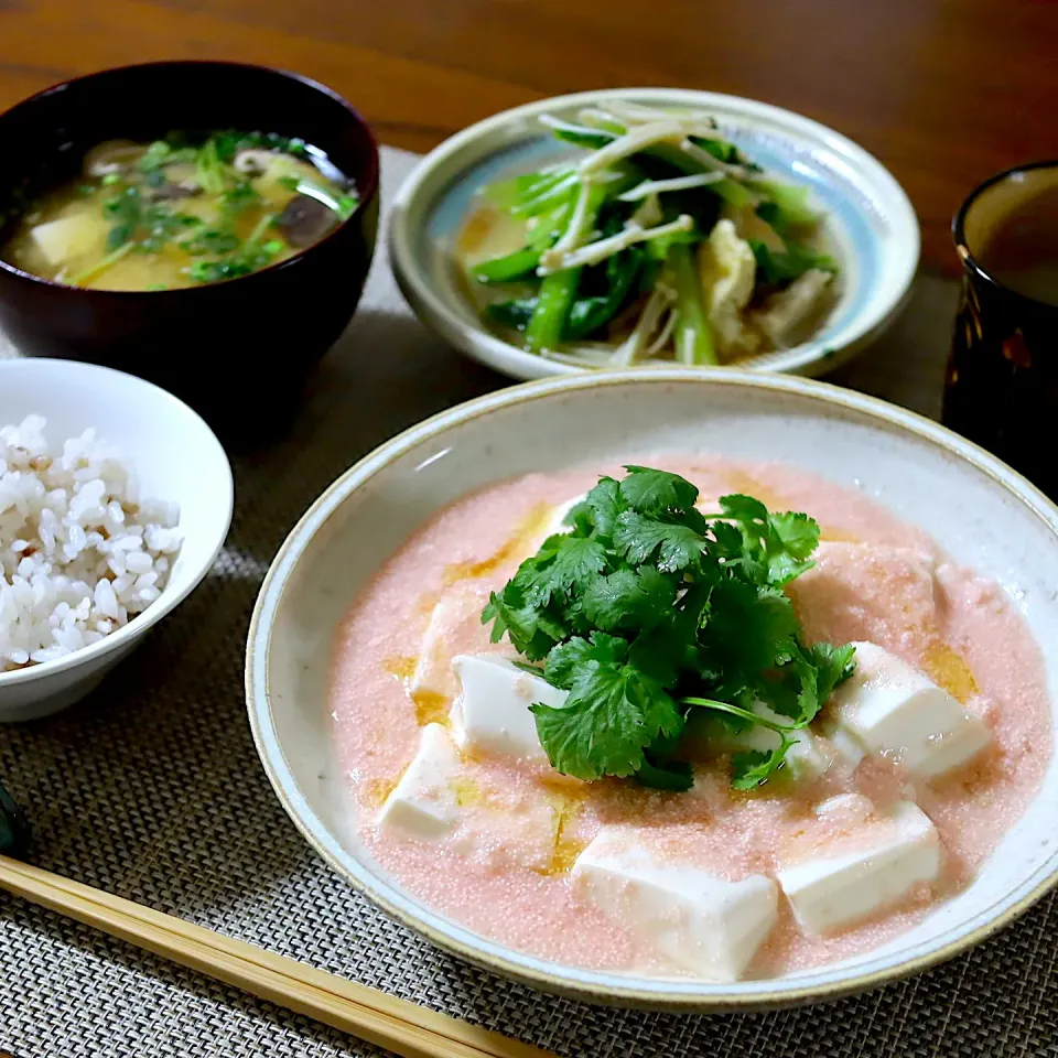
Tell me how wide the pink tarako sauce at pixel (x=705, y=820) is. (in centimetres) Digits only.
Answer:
17.6
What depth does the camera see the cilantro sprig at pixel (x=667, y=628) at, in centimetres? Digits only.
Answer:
43.9
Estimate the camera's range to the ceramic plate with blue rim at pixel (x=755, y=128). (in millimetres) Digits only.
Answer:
650
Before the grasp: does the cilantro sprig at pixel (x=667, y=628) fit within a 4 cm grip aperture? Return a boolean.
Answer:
False
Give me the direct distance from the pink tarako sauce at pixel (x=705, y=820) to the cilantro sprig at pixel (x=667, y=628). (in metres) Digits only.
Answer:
0.047
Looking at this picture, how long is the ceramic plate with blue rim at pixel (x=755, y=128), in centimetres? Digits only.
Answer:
17.8
